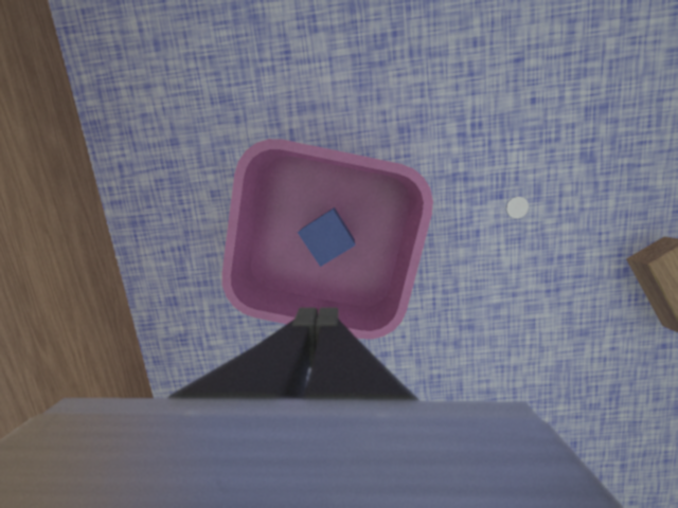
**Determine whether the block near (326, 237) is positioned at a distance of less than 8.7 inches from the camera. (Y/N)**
N

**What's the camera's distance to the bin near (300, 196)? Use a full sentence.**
In this image, the depth of the bin near (300, 196) is roughly 12.2 inches.

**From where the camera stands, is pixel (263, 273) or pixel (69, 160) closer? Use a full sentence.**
Comparing pixel (263, 273) with pixel (69, 160), the nearer to the camera is pixel (263, 273).

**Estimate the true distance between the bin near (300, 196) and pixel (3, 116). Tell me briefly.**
The bin near (300, 196) and pixel (3, 116) are 12.8 inches apart.

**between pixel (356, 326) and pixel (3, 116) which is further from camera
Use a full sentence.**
Looking at pixel (356, 326) and pixel (3, 116), the one further back is pixel (3, 116).

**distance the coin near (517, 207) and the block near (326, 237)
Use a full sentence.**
The Euclidean distance from the coin near (517, 207) to the block near (326, 237) measures 7.4 inches.

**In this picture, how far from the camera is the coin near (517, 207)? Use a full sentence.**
The distance between the camera and the coin near (517, 207) comes out to 12.1 inches.

